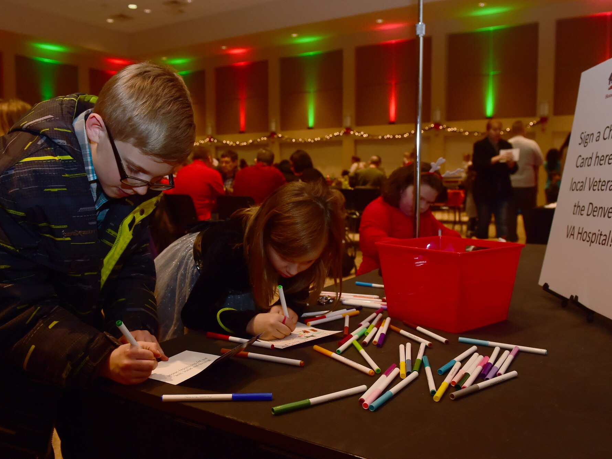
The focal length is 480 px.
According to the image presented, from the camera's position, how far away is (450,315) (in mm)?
1123

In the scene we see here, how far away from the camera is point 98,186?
105 centimetres

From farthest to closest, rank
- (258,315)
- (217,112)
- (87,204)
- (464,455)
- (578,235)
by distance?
(217,112) → (578,235) → (258,315) → (87,204) → (464,455)

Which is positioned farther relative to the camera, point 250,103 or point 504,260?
point 250,103

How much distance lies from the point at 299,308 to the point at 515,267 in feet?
1.92

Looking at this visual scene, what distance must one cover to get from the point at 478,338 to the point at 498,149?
486 cm

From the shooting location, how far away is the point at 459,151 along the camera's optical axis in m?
10.1

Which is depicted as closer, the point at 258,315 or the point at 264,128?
the point at 258,315

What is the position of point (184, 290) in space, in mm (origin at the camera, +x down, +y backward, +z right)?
(199, -1580, -397)

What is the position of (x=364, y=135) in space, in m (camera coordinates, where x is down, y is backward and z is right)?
(-2.14, -10.99, 1.33)

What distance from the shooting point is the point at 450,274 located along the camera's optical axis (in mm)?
1098

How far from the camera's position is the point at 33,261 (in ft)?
2.98

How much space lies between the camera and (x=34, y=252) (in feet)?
2.96

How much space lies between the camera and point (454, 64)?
9.84 meters

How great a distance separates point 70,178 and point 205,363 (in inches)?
16.9

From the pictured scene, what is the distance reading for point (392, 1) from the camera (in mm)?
8594

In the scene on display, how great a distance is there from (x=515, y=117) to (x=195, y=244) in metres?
9.41

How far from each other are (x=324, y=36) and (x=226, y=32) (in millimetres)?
2147

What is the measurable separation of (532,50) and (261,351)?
9.98 metres

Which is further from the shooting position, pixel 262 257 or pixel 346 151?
pixel 346 151

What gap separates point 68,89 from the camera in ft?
37.9

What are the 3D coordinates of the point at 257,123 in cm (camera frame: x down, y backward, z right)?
(-267, -1219, -123)

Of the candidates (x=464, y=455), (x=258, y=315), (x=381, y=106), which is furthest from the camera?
(x=381, y=106)
